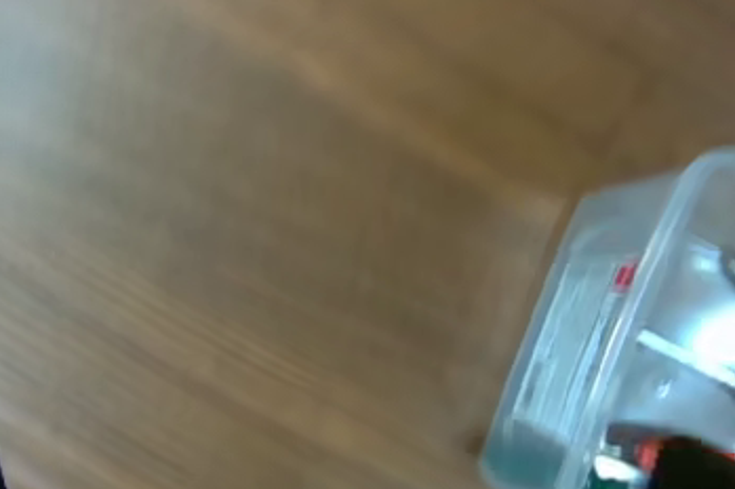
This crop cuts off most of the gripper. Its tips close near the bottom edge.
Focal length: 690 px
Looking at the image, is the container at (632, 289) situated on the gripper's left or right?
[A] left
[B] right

[B] right

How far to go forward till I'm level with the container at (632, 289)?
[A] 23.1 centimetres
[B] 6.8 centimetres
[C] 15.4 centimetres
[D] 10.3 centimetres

[C] 15.4 centimetres

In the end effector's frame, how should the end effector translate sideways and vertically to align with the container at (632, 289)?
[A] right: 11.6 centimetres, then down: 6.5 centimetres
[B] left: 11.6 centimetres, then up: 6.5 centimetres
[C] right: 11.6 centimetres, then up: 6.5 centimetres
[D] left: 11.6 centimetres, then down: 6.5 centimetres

[A] right: 11.6 centimetres, then down: 6.5 centimetres

